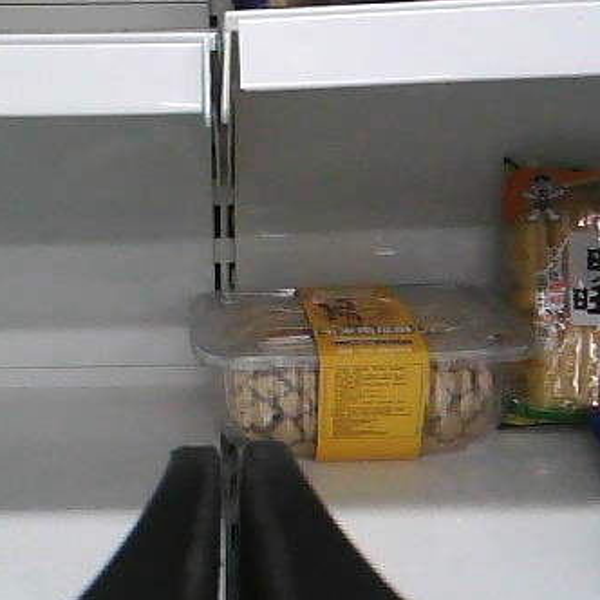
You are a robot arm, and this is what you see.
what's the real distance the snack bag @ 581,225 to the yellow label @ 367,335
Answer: ~19.9 cm
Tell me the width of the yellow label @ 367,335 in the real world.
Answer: ~7.2 cm
